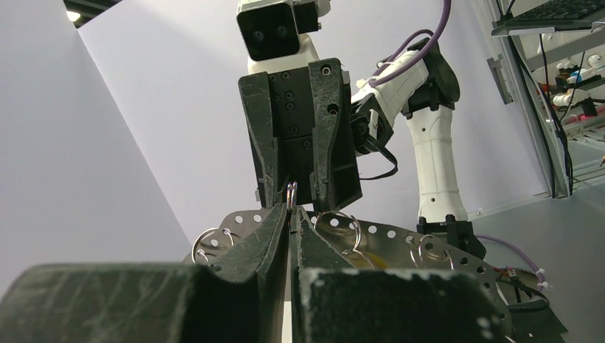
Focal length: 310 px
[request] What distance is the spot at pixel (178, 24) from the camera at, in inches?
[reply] Roughly 33.4 in.
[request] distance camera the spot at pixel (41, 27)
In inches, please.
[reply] Somewhere near 32.0 in.
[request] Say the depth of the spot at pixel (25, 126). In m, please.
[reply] Roughly 0.698 m from the viewpoint.
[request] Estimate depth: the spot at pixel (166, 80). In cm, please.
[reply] Approximately 90.4 cm.
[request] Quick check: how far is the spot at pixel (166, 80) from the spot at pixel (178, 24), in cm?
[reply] Straight line: 15.8 cm.
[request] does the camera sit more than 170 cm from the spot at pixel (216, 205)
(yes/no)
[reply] no
